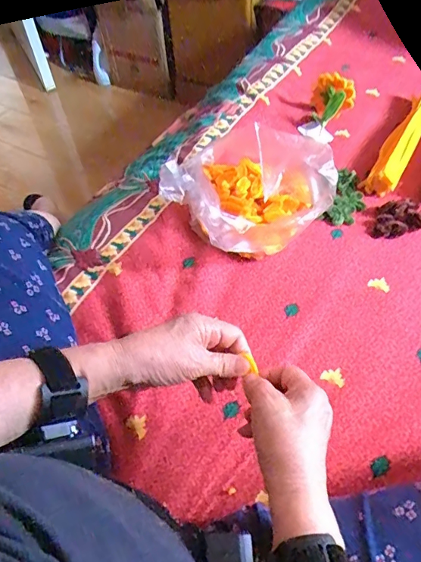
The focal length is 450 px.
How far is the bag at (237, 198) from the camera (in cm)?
60.2
